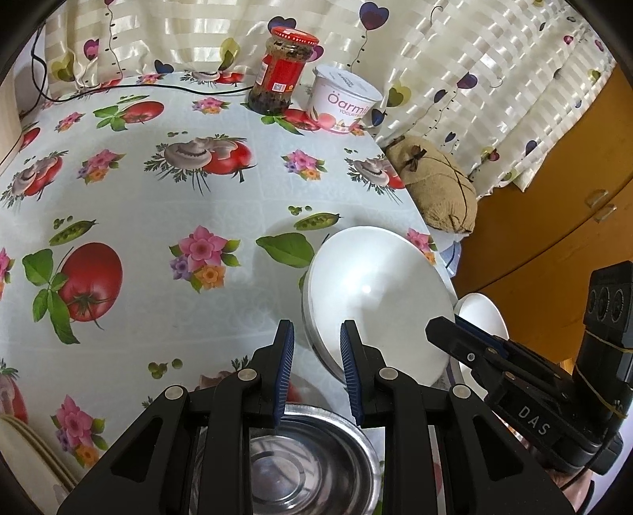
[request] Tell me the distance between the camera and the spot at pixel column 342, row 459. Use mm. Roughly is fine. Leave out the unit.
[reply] 135
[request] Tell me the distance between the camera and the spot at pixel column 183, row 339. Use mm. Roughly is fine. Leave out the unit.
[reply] 148
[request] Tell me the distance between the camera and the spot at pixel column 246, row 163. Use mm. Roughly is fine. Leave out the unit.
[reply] 244
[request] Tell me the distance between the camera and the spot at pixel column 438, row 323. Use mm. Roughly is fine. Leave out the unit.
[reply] 139
